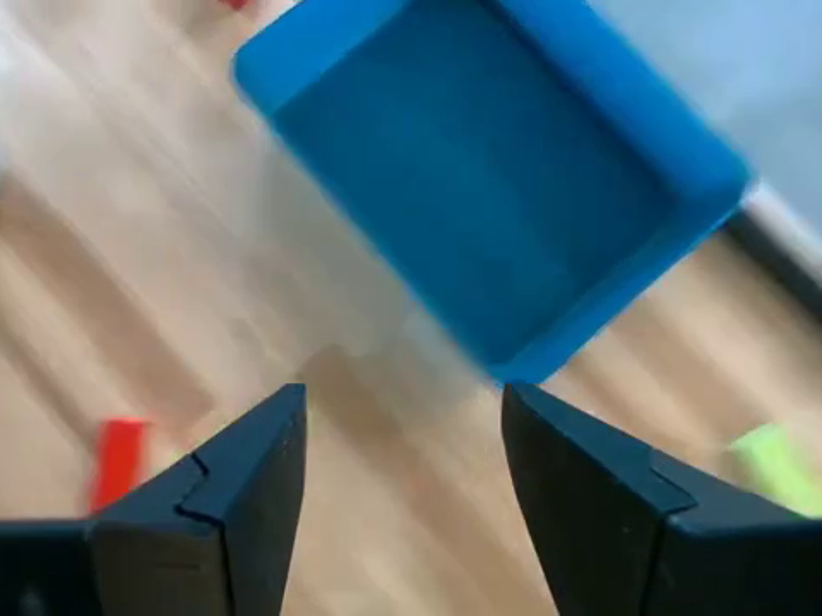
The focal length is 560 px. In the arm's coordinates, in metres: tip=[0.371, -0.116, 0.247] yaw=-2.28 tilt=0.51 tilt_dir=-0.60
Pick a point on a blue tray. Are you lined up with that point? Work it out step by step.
Blue tray: pixel (509, 153)
Spot straight below the gripper: (397, 395)
Error right in the picture: about 0.078 m
Error up in the picture: about 0.164 m
Picture right, in the arm's axes = (cos(yaw), sin(yaw)) = (cos(-2.28), sin(-2.28)) = (-0.651, -0.759)
Picture up, in the arm's axes = (-sin(yaw), cos(yaw)) = (0.759, -0.651)
Move = error right * picture right + error up * picture up = 0.078 * (-0.651, -0.759) + 0.164 * (0.759, -0.651) = (0.074, -0.166) m
Target = tip + move = (0.371, -0.116) + (0.074, -0.166) = (0.445, -0.282) m
Length of the move = sqrt(0.074^2 + (-0.166)^2) = 0.182 m
Lined up (within 0.02 m)? 0.182 >= 0.02, so no
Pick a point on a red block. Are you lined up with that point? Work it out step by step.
Red block: pixel (125, 428)
Spot straight below the gripper: (397, 395)
Error right in the picture: about -0.173 m
Error up in the picture: about -0.022 m
Picture right, in the arm's axes = (cos(yaw), sin(yaw)) = (cos(-2.28), sin(-2.28)) = (-0.651, -0.759)
Picture up, in the arm's axes = (-sin(yaw), cos(yaw)) = (0.759, -0.651)
Move = error right * picture right + error up * picture up = -0.173 * (-0.651, -0.759) + (-0.022) * (0.759, -0.651) = (0.096, 0.146) m
Target = tip + move = (0.371, -0.116) + (0.096, 0.146) = (0.467, 0.030) m
Length of the move = sqrt(0.096^2 + 0.146^2) = 0.175 m
Lined up (within 0.02 m)? 0.175 >= 0.02, so no
